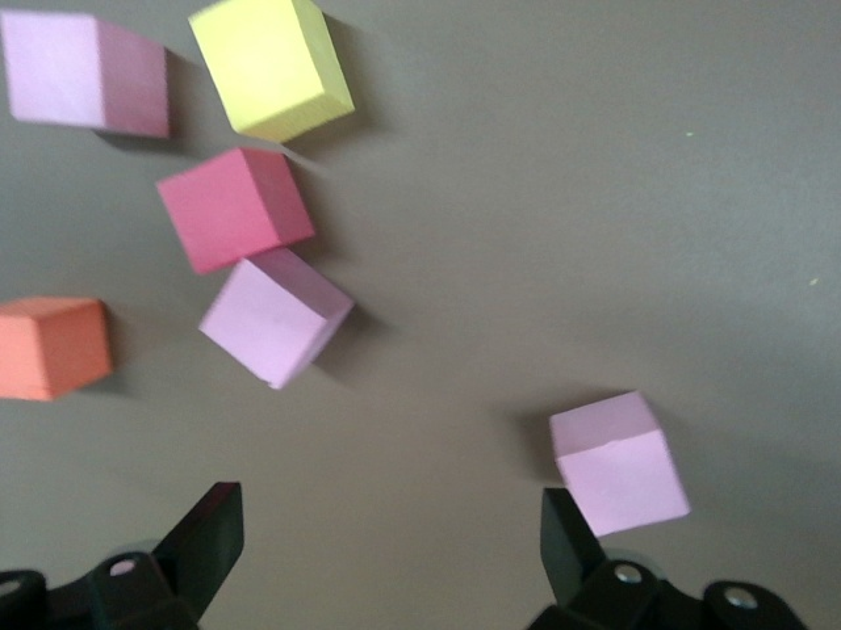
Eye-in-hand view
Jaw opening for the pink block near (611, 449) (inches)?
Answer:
2.4 in
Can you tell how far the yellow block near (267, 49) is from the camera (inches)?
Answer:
10.9 in
